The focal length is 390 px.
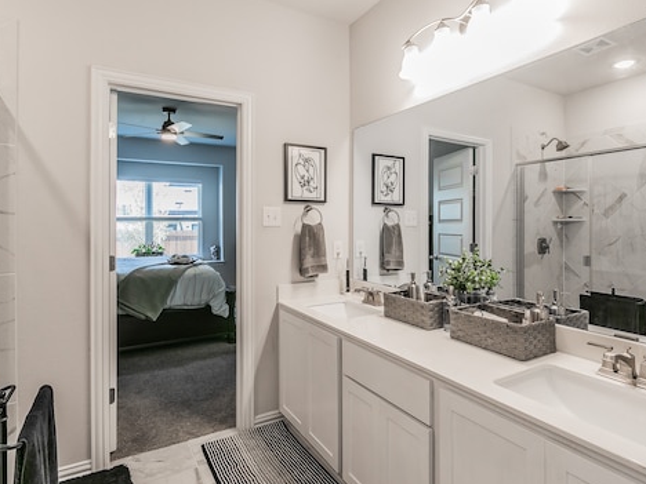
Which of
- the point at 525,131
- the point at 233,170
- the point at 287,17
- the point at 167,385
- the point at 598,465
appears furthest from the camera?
the point at 233,170

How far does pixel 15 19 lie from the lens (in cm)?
180

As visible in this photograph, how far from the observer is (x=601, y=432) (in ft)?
2.96

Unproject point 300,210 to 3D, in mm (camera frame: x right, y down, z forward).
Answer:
(-143, -212, 2540)

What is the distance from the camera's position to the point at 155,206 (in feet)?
20.1

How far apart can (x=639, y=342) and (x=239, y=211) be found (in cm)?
197

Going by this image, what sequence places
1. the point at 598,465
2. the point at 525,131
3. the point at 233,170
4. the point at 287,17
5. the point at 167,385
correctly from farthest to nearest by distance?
the point at 233,170 > the point at 167,385 > the point at 287,17 > the point at 525,131 > the point at 598,465

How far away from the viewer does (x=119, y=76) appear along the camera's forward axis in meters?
2.01

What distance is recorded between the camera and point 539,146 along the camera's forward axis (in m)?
1.51

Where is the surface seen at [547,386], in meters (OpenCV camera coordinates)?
(0.75, 0.48, 1.30)

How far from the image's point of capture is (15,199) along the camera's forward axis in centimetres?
185

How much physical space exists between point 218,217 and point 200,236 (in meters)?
0.42

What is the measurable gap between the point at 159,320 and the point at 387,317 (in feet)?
9.03

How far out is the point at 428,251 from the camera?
2135 millimetres

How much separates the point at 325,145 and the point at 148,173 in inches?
171

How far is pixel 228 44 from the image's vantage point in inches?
89.9

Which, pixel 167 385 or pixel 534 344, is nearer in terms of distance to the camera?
pixel 534 344

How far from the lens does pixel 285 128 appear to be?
246cm

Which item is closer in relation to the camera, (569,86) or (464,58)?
(569,86)

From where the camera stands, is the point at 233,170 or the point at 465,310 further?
the point at 233,170

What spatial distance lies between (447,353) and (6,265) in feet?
6.47

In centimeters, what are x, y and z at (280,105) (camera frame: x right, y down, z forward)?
(-26, -87, 244)

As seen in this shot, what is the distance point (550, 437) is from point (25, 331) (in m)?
2.16
